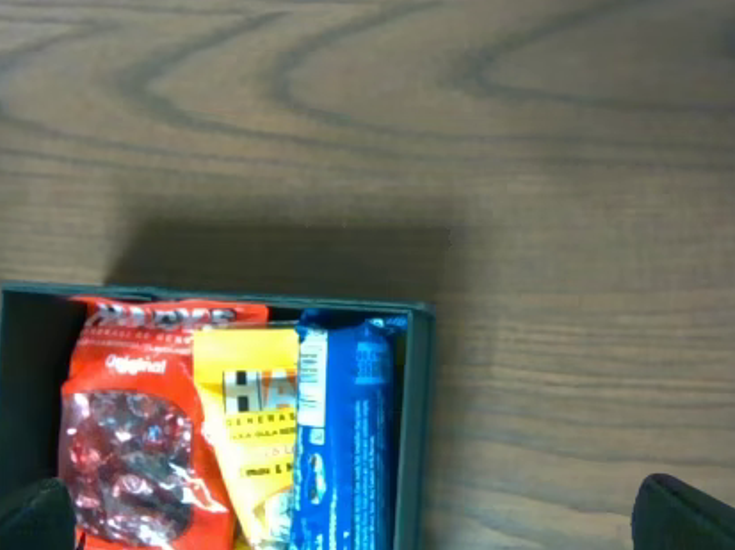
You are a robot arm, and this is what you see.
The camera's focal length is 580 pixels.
### Looking at this image, which object is closer to the gripper's fingertips: the yellow packet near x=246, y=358 or the small box near x=40, y=315?
yellow packet

### Reply with right or left: which side of the blue wrapper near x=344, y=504 is the small box near x=40, y=315 on in the image?
left

### For the small box near x=40, y=315 to reach the blue wrapper, which vertical direction in the image does it need to move?
down

